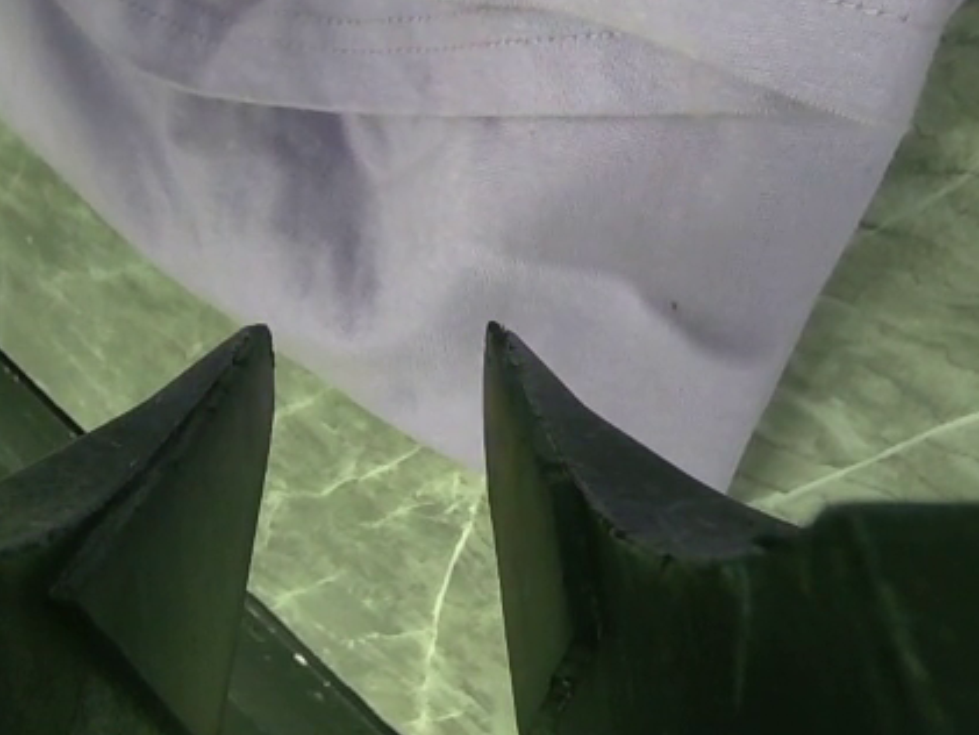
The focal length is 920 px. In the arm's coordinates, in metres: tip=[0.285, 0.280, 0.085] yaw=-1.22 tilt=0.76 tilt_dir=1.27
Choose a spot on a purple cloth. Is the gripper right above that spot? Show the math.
Purple cloth: at (438, 8)
Spot straight below the gripper: (515, 252)
Gap right in the image ≈ -0.021 m
Gap up in the image ≈ 0.045 m
Image right, in the arm's axes = (cos(yaw), sin(yaw)) = (cos(-1.22), sin(-1.22)) = (0.344, -0.939)
Image up, in the arm's axes = (-sin(yaw), cos(yaw)) = (0.939, 0.344)
Move = gap right × image right + gap up × image up = -0.021 × (0.344, -0.939) + 0.045 × (0.939, 0.344) = (0.035, 0.035) m
New position = tip + move = (0.285, 0.280) + (0.035, 0.035) = (0.320, 0.315) m
Distance to move = √(0.035² + 0.035²) = 0.049 m
Lined up (within 0.02 m)? 0.049 ≥ 0.02, so no
